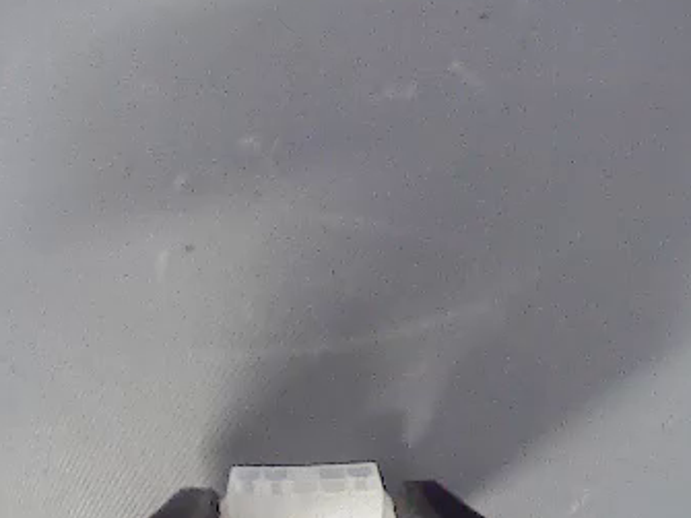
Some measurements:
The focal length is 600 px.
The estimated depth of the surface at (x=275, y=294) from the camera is eight centimetres.
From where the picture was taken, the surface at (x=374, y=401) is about nine centimetres away.
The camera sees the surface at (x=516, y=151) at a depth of eight centimetres.
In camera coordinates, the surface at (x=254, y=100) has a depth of eight centimetres.
